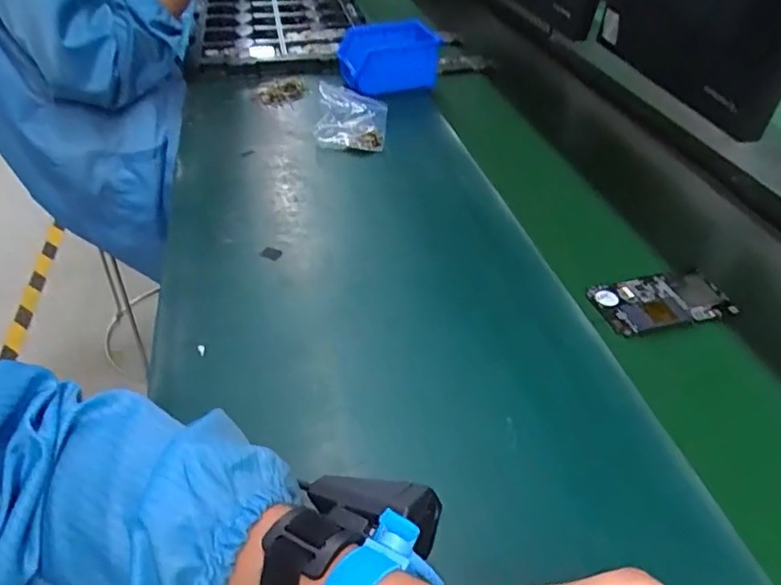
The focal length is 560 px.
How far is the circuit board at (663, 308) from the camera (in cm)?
51.6
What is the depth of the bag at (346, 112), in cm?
75.9
